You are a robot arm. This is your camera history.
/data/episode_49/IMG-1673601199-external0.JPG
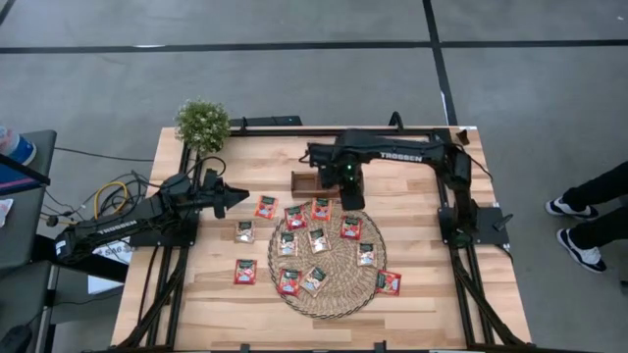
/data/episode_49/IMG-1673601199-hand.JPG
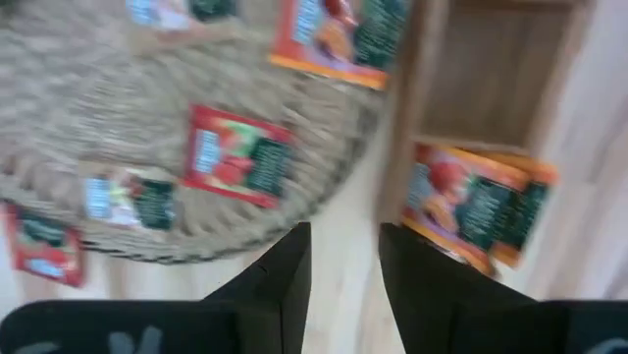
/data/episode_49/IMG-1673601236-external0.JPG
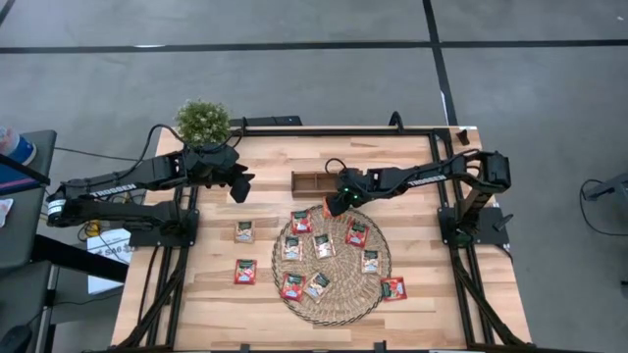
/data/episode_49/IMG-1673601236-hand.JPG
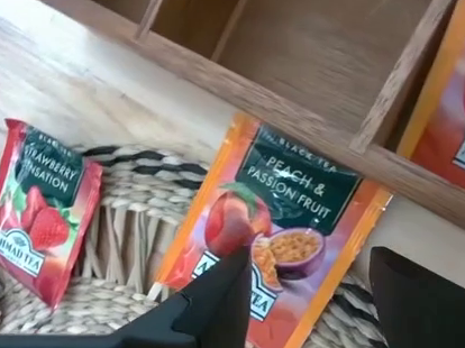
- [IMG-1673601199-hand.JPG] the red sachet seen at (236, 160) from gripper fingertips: 15 cm
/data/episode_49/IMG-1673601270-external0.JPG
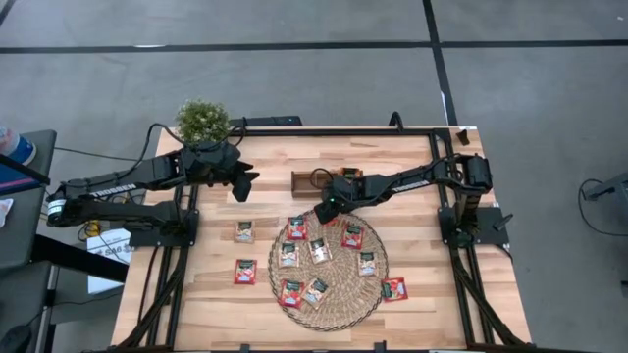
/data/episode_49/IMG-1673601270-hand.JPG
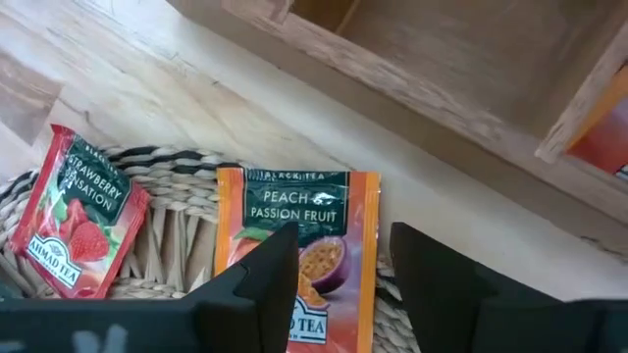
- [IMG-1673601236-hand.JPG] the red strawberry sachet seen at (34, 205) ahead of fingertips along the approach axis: 7 cm
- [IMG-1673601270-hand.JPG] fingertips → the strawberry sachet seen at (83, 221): 12 cm
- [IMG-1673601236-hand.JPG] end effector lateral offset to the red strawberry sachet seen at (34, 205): left: 13 cm
